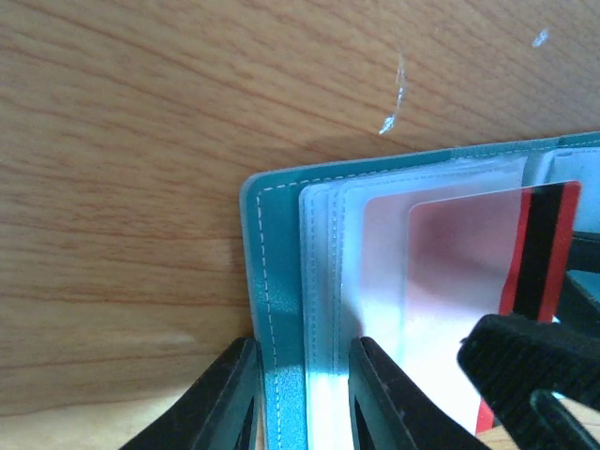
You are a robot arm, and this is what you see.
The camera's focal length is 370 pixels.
(1) Compute the norm of the vector from the spot at column 409, row 27 to the spot at column 483, row 144. [millimetres]
Solution: 41 millimetres
(2) i need the depth for the spot at column 297, row 120
[millimetres]
Solution: 83 millimetres
(3) Estimate how far from the lens the spot at column 359, row 121 is. [millimetres]
Solution: 89 millimetres
(4) Which is nearest the camera out of the spot at column 31, row 41 and the spot at column 239, row 322?
Solution: the spot at column 31, row 41
(5) What's the distance from my viewpoint to the spot at column 409, row 27 (millimetres)?
Solution: 86 millimetres
